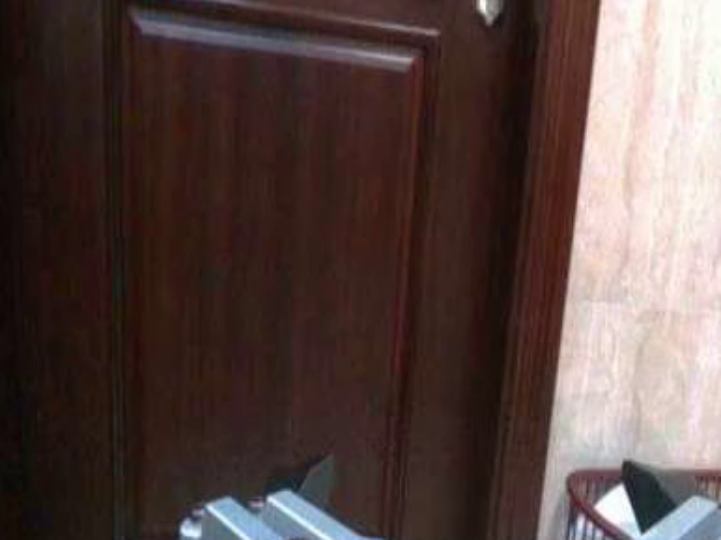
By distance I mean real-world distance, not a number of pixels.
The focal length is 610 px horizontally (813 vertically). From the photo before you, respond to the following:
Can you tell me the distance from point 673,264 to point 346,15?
22.12 inches

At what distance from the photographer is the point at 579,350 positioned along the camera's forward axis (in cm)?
88.7

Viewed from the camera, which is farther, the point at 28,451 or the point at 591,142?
the point at 28,451

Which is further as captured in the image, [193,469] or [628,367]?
[193,469]

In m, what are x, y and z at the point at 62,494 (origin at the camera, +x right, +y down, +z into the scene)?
(-0.449, 0.259, 1.006)

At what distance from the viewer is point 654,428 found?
0.91 m

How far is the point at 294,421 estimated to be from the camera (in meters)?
1.00

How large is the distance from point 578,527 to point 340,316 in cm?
43.4

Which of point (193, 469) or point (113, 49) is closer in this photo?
point (113, 49)

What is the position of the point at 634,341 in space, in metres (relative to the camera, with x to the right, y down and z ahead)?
(0.424, 0.083, 0.886)

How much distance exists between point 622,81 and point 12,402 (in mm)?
936

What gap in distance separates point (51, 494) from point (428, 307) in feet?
2.02

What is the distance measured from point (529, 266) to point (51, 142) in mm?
674

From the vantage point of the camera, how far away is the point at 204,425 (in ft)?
3.27

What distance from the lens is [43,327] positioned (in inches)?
37.40

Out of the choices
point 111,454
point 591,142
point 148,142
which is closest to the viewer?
point 591,142

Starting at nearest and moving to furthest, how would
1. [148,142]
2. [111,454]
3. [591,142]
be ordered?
[591,142], [148,142], [111,454]

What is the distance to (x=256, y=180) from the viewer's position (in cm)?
92.6

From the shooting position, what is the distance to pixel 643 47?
813mm

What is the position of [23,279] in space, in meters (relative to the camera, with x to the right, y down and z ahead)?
(-0.466, 0.010, 0.932)

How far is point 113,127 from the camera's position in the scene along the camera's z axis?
904 mm

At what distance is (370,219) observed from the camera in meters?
0.94

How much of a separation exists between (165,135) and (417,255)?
1.269ft
